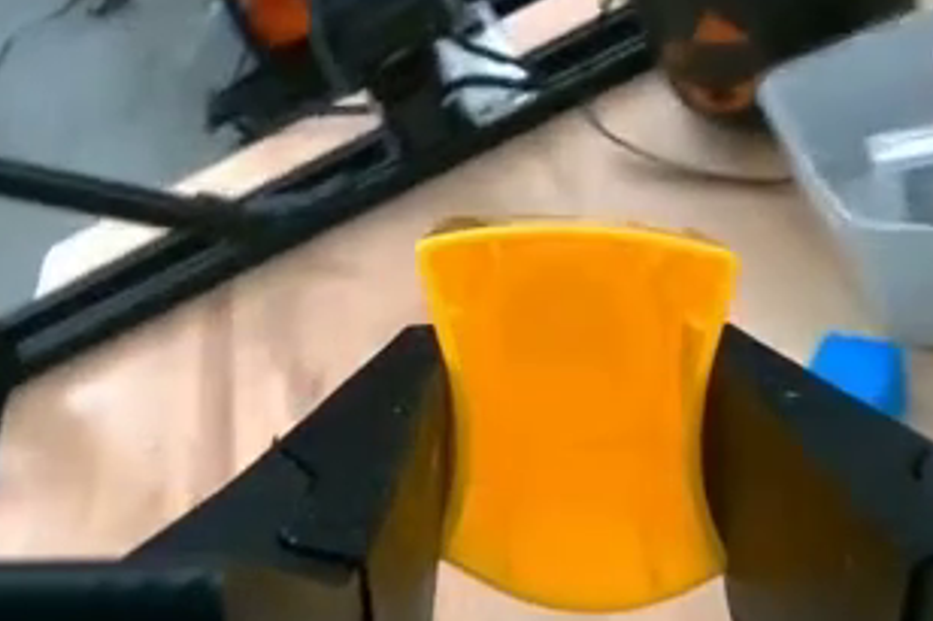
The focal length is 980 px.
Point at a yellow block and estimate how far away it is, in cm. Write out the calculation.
Pixel: (574, 413)
Edge pixels: (562, 609), (578, 222)
Span in pixels = √((578 − 562)² + (609 − 222)²) = 387 px
Physical span ≈ 3.7 cm
Distance from the camera = focal length × physical span ÷ span in pixels = 980 × 3.7 ÷ 387 = 9.4 cm
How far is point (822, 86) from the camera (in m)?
0.48
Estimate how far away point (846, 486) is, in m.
0.07
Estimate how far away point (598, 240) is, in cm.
9.2
